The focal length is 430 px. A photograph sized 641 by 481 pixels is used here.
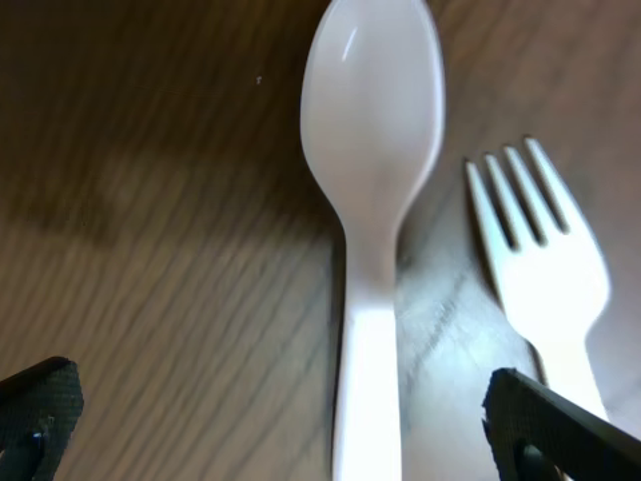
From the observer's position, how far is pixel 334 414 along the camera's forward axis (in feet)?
0.457

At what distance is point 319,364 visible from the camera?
0.133 meters

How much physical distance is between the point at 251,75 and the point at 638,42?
0.090 metres

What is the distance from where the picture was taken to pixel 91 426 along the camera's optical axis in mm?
139

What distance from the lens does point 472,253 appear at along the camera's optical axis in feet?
0.402

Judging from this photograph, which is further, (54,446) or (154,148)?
(154,148)

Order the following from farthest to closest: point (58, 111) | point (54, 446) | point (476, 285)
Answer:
point (476, 285) → point (58, 111) → point (54, 446)

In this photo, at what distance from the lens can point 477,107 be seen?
11.0 centimetres

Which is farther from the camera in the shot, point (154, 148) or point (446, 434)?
point (446, 434)

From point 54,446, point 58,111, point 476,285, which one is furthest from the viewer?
point 476,285

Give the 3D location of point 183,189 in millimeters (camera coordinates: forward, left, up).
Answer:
(114, 37, 14)

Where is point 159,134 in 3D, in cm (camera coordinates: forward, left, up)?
(10.9, 4.2, 2.7)

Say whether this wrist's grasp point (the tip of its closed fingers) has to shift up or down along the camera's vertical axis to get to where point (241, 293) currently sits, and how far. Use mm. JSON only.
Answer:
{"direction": "up", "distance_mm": 19}

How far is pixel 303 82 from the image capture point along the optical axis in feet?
0.347

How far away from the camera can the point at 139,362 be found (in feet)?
0.429

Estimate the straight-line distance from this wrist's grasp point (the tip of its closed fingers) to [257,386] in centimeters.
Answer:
4.3

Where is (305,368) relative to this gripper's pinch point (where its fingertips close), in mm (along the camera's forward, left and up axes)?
(39, -4, -5)

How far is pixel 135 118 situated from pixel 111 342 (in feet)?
0.225

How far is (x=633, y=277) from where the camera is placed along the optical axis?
0.127 metres

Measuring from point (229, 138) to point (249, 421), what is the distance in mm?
90

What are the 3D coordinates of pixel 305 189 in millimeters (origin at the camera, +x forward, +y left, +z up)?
(115, 4, 14)

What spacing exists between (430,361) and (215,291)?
6.7cm

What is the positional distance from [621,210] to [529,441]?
70mm

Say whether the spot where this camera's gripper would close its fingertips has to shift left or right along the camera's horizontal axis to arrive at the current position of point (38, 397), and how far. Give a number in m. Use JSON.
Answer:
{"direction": "left", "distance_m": 0.045}

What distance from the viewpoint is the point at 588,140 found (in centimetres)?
11.4

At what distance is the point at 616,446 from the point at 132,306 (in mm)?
115

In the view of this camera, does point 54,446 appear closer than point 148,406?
Yes
